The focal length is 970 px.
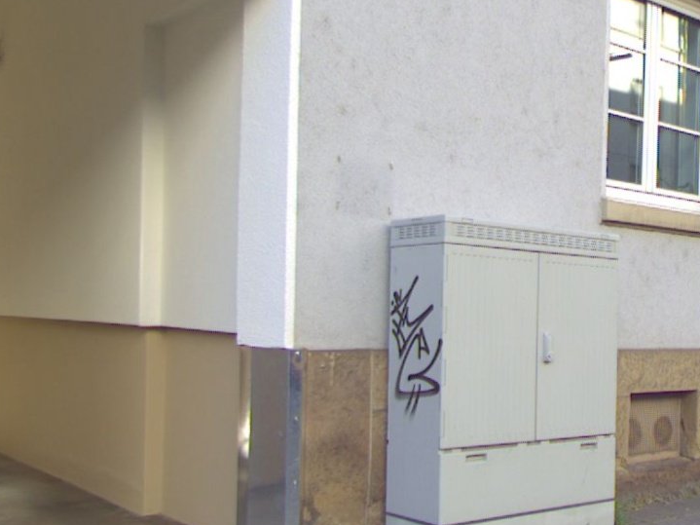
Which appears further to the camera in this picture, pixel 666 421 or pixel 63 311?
pixel 63 311

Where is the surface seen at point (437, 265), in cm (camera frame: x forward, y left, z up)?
(520, -48, -2)

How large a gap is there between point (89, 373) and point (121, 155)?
1641 mm

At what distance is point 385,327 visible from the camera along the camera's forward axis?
5582mm

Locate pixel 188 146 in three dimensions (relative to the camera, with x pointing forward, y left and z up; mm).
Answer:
(6305, 960, 677)

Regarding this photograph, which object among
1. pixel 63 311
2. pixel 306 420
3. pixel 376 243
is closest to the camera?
pixel 306 420

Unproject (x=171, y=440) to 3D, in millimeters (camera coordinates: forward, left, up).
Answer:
(6540, 1132, -1126)

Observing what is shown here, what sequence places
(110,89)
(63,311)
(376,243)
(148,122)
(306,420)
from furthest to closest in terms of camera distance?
(63,311), (110,89), (148,122), (376,243), (306,420)

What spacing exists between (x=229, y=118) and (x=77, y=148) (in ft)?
7.02

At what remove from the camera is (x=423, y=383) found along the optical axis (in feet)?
17.2

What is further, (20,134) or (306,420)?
(20,134)

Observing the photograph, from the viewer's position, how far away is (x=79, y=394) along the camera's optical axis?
764cm

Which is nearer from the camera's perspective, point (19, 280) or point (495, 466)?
point (495, 466)

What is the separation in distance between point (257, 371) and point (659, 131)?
3.73 metres

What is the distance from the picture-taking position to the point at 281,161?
17.4ft

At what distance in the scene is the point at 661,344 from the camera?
683 cm

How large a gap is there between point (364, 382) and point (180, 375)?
5.10ft

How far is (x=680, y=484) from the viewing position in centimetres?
691

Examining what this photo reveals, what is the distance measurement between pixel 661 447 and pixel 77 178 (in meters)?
4.75

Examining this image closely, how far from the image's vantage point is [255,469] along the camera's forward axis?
5318 millimetres

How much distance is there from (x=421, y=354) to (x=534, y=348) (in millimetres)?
677

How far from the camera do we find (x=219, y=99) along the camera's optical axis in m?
5.93

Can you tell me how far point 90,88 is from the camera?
7.39 metres
